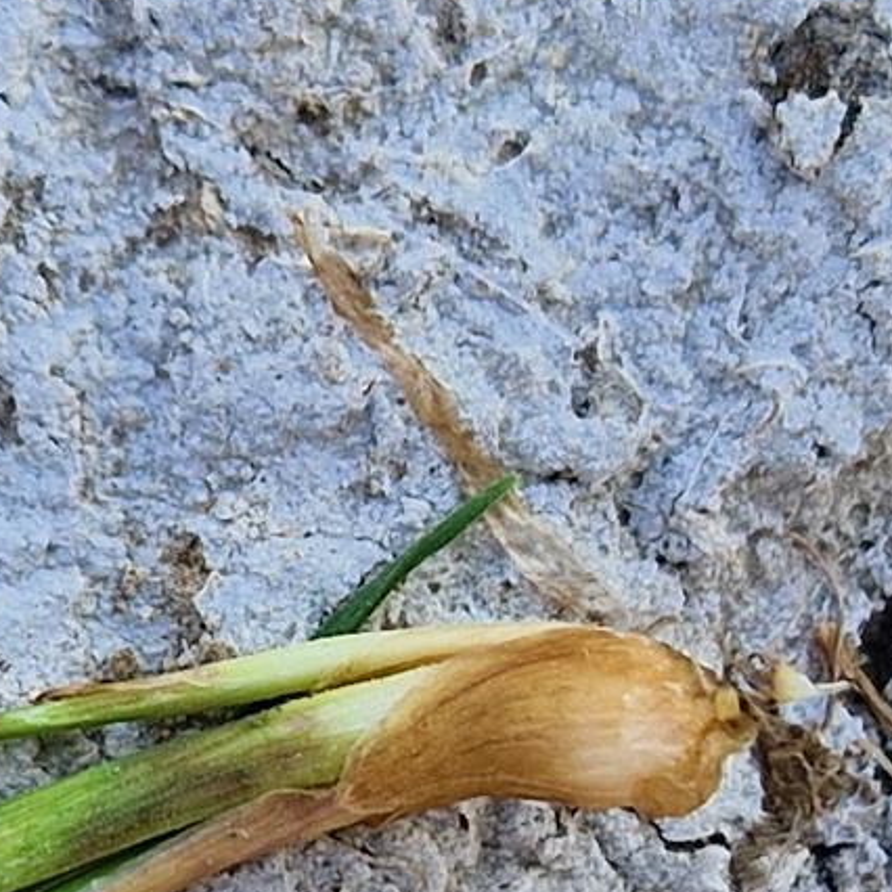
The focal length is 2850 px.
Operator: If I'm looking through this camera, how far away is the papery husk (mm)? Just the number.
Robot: 107
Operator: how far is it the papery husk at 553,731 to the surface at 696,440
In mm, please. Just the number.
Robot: 14
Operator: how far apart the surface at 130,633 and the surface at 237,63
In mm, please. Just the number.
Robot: 22
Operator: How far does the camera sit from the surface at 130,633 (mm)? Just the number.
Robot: 109
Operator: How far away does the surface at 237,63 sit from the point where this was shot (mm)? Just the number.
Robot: 109
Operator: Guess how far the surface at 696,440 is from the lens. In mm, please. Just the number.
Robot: 112
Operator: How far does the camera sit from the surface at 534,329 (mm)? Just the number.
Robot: 111
